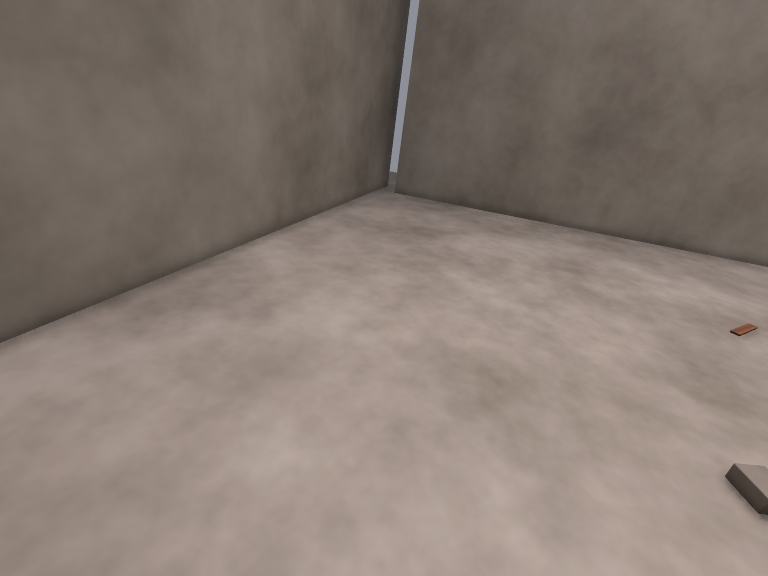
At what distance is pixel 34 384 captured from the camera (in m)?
0.482

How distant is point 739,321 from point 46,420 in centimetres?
133.0

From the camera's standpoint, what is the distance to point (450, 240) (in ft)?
4.048

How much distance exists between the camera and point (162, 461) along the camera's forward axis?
40.7cm

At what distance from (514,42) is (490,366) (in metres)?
1.340

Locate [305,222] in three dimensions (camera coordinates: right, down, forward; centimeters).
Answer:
(-24.8, -20.7, 122.1)

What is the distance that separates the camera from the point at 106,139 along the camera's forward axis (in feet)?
1.994

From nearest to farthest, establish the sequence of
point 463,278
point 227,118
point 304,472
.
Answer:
point 304,472
point 227,118
point 463,278

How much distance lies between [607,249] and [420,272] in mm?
809

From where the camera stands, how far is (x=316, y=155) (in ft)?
3.987

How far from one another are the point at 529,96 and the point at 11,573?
68.15 inches

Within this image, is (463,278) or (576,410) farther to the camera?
(463,278)

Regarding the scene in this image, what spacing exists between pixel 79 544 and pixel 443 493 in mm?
333

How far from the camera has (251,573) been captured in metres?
0.324

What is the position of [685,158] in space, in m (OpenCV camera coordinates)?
(1.075, -0.462, 1.376)

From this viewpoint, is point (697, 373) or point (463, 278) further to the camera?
point (463, 278)

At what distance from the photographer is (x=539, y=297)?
2.992ft

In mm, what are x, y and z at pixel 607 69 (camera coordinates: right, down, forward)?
(788, -771, 1361)

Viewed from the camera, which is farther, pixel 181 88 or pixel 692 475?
pixel 181 88

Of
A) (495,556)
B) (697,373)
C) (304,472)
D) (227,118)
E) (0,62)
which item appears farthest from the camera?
(227,118)

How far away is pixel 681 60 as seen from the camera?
1.285 meters

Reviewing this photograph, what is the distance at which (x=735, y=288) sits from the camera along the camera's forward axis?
45.07 inches

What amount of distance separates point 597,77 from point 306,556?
1658 millimetres
